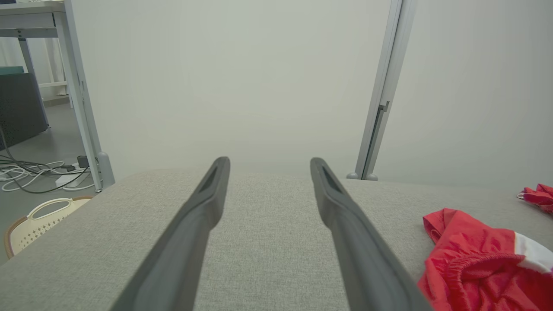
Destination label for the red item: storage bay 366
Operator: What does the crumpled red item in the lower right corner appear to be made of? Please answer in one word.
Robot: Fabric
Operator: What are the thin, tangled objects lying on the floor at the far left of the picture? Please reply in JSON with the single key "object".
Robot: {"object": "cables"}
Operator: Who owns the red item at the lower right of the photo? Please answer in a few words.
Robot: The photo cannot show that.
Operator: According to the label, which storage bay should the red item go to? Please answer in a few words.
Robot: Storage bay 366
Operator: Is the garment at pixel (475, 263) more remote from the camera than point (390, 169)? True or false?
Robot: false
